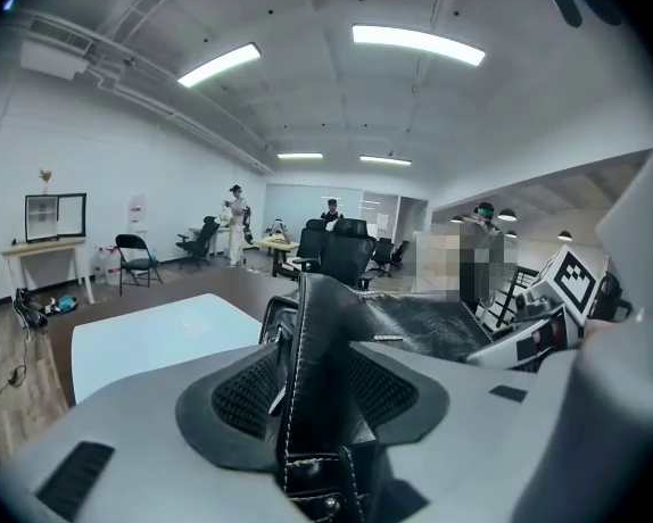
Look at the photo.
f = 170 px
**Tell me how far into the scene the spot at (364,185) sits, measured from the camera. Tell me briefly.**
About 488 centimeters from the camera.

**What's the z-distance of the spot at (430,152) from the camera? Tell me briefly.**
Roughly 404 centimeters.

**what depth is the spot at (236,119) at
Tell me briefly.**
260 centimeters or so.

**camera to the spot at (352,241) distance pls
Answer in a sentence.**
The spot at (352,241) sits about 165 centimeters away.

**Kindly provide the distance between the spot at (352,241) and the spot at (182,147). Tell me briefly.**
Roughly 384 centimeters.

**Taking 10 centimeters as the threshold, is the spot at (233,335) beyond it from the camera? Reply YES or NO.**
YES.

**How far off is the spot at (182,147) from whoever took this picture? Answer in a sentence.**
The spot at (182,147) sits about 239 centimeters away.

